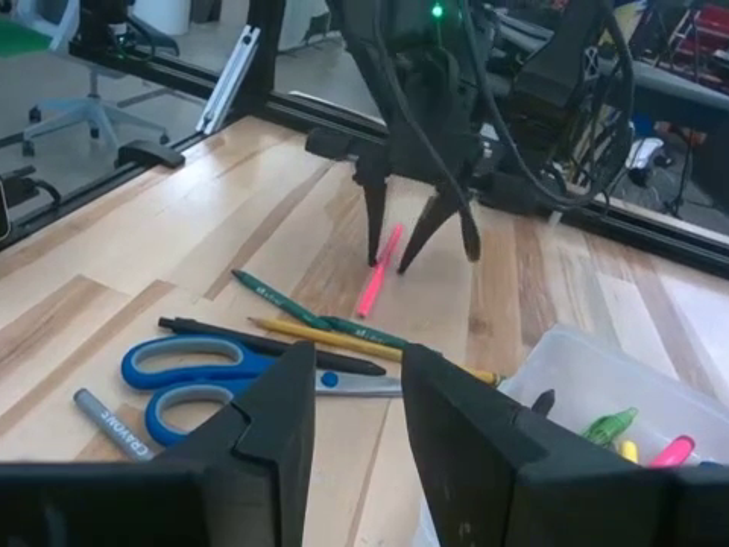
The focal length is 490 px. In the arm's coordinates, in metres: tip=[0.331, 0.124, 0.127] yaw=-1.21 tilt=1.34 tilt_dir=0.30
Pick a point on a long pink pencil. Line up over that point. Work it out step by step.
Long pink pencil: pixel (374, 287)
Going straight down, the gripper lands: below the image
Gap right in the image: about 0.078 m
Gap up in the image: about 0.245 m
Image right, in the arm's axes = (cos(yaw), sin(yaw)) = (cos(-1.21), sin(-1.21)) = (0.353, -0.936)
Image up, in the arm's axes = (-sin(yaw), cos(yaw)) = (0.936, 0.353)
Move = gap right * image right + gap up * image up = 0.078 * (0.353, -0.936) + 0.245 * (0.936, 0.353) = (0.257, 0.013) m
Goal = tip + move = (0.331, 0.124) + (0.257, 0.013) = (0.588, 0.137) m
Length of the move = sqrt(0.257^2 + 0.013^2) = 0.257 m
Lined up before the move (within 0.02 m)? 0.257 >= 0.02, so no
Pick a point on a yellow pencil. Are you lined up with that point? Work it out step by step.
Yellow pencil: pixel (275, 325)
Going straight down, the gripper lands: below the image
Gap right in the image: about 0.001 m
Gap up in the image: about 0.175 m
Image right, in the arm's axes = (cos(yaw), sin(yaw)) = (cos(-1.21), sin(-1.21)) = (0.353, -0.936)
Image up, in the arm's axes = (-sin(yaw), cos(yaw)) = (0.936, 0.353)
Move = gap right * image right + gap up * image up = 0.001 * (0.353, -0.936) + 0.175 * (0.936, 0.353) = (0.164, 0.061) m
Goal = tip + move = (0.331, 0.124) + (0.164, 0.061) = (0.495, 0.185) m
Length of the move = sqrt(0.164^2 + 0.061^2) = 0.175 m
Lined up (within 0.02 m)? 0.175 >= 0.02, so no
